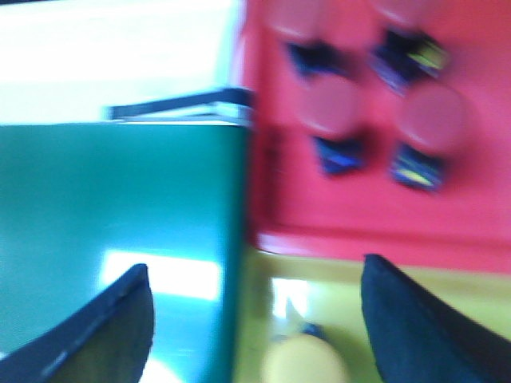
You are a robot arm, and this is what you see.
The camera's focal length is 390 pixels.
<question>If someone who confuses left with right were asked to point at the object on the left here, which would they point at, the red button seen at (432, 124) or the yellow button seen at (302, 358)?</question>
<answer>The red button.</answer>
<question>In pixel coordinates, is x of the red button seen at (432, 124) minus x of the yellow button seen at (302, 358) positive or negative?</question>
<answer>Positive.</answer>
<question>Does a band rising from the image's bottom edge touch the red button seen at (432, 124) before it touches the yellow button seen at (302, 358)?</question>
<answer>No.</answer>
